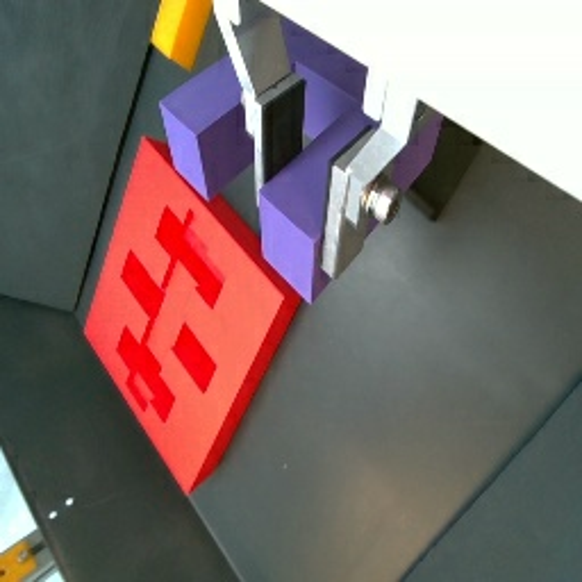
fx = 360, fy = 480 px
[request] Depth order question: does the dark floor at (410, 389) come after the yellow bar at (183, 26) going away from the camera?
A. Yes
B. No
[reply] B. No
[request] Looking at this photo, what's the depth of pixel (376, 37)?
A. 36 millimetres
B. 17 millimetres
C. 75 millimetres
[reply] C. 75 millimetres
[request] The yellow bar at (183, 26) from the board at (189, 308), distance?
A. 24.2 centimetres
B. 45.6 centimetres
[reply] A. 24.2 centimetres
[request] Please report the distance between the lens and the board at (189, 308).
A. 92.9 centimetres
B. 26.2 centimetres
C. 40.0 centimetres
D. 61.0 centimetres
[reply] C. 40.0 centimetres
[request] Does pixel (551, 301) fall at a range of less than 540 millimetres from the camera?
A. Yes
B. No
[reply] A. Yes
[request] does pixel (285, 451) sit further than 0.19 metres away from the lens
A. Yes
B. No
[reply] A. Yes
